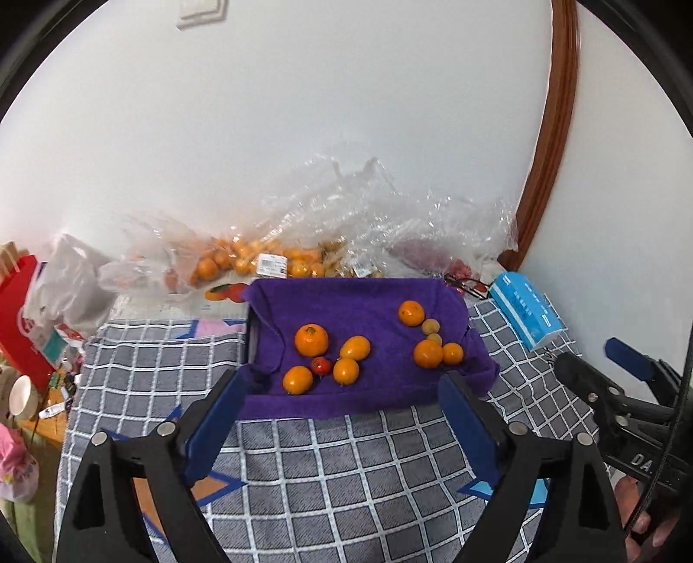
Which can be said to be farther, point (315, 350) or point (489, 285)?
point (489, 285)

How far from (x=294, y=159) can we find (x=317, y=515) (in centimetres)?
52.6

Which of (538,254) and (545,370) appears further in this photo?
(538,254)

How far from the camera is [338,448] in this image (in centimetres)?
26.3

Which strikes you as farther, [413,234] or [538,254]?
[538,254]

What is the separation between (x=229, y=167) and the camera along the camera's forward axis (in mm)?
411

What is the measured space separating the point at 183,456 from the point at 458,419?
0.095 meters

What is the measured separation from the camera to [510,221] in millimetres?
492

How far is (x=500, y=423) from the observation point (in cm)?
7.0

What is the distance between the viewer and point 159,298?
38.7 cm

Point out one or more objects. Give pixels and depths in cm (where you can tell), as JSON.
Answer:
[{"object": "red paper bag", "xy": [17, 312]}, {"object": "purple towel", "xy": [368, 303], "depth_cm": 43.4}, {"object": "grey checked cloth", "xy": [325, 467], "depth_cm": 24.4}, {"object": "white bowl", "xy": [21, 396]}, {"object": "small red tomato", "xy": [322, 366], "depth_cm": 31.7}]

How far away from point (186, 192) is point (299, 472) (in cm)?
49.6

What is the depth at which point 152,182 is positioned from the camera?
0.378 metres

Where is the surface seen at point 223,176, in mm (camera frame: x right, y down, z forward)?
(-217, -229, 418)

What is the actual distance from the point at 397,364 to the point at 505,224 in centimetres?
40.9

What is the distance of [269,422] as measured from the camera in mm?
272

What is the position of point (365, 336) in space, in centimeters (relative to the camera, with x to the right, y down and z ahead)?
(3.4, 5.2, 38.6)

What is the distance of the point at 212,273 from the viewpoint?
434 millimetres
